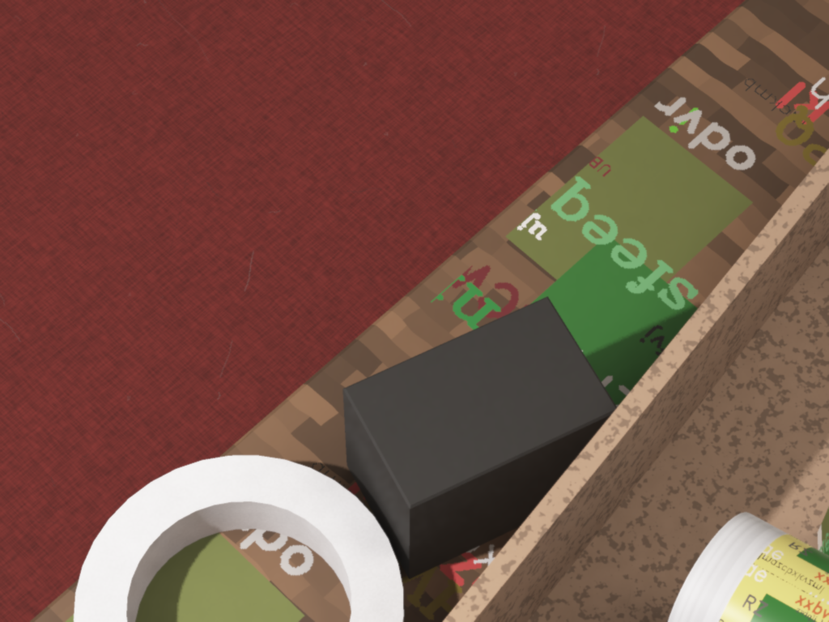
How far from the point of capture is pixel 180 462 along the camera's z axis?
4.789 feet

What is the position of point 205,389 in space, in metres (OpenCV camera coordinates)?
(-0.148, 0.055, 1.488)

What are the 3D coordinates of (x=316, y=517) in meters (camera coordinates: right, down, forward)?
(-0.034, 0.071, 0.725)

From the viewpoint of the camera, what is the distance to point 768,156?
2.714 feet

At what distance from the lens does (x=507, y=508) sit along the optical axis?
728 mm

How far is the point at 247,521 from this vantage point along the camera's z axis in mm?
743

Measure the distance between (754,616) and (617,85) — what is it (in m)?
1.017

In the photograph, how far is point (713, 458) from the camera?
0.760 meters

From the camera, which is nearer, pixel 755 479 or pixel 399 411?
pixel 399 411

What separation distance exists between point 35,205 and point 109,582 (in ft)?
2.899

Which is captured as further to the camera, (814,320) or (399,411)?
(814,320)

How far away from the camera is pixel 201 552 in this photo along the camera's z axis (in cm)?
74.4

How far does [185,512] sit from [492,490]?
0.107 meters

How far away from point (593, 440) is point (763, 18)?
0.832 feet

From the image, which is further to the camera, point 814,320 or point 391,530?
point 814,320

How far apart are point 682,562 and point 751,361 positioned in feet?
0.281

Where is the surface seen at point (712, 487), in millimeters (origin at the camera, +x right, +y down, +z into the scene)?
(107, 63, 754)

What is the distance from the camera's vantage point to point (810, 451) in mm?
762

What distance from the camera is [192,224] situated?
1.554 metres

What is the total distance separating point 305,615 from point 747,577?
16.9 centimetres

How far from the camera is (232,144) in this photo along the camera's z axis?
1589 mm
